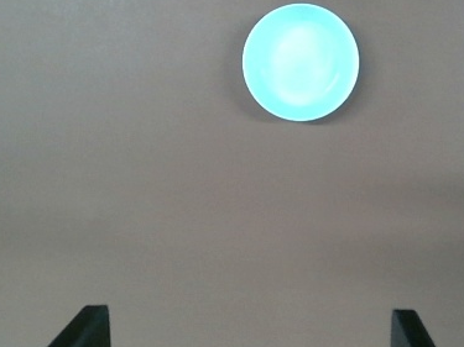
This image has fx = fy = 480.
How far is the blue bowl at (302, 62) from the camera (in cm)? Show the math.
True size ≈ 12.5 cm
Edge pixels: (241, 62), (359, 62)
Apparent size = 359 - 241 = 118 px
Distance from the camera = focal length · true size / apparent size = 480 · 12.5 / 118 = 50.8 cm
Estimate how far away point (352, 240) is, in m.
0.569
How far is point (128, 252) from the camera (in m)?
0.580
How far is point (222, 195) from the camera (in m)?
0.566
